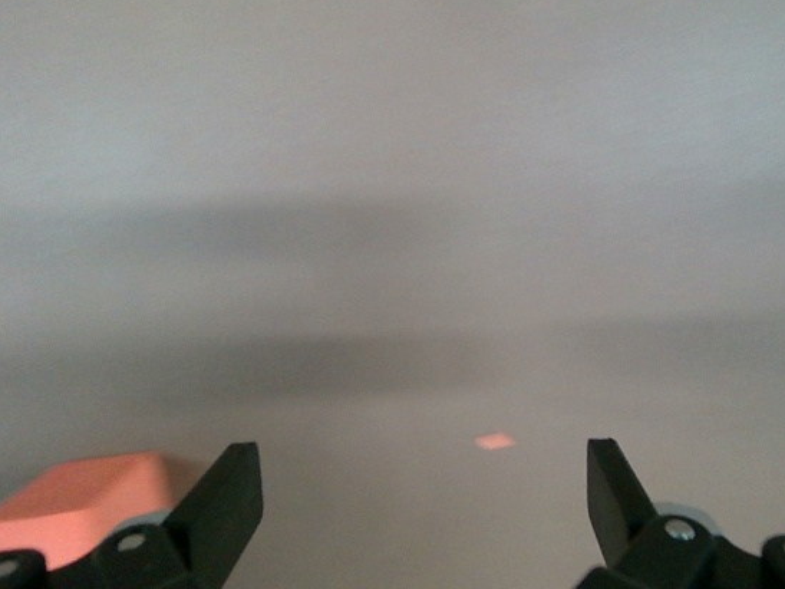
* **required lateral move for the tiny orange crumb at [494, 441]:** right
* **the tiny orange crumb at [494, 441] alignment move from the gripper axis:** right 0.032 metres; down 0.073 metres
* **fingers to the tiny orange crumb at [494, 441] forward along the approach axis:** 0.154 metres
